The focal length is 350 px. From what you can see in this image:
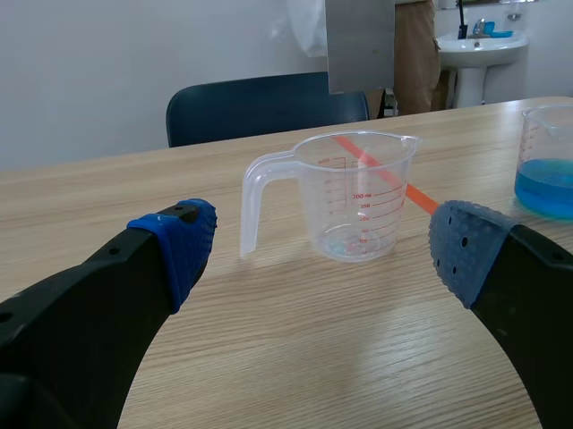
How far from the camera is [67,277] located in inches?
2.79

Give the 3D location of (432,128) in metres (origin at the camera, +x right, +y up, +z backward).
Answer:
(0.248, 0.161, -0.606)

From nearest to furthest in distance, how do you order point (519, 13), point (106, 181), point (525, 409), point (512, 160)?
point (525, 409) < point (512, 160) < point (106, 181) < point (519, 13)

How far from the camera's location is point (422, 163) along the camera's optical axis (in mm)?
467

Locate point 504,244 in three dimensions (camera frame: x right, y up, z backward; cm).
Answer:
(5.3, -0.6, -8.6)

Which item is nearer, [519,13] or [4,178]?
[4,178]

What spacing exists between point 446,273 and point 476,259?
0.017 meters

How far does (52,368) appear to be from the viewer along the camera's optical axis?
63mm

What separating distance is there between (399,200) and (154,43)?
0.772m

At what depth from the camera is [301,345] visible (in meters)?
0.218

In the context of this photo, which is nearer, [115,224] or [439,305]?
[439,305]

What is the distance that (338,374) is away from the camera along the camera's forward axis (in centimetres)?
19.8

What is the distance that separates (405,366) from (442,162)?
34.0 cm

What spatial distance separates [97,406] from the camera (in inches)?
2.94

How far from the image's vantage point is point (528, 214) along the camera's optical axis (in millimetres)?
332

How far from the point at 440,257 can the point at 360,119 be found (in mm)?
659

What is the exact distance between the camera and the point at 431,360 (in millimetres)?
201

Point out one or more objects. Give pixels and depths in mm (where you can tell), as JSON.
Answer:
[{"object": "dark chair", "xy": [260, 104], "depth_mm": 723}, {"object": "plate", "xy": [360, 45]}]
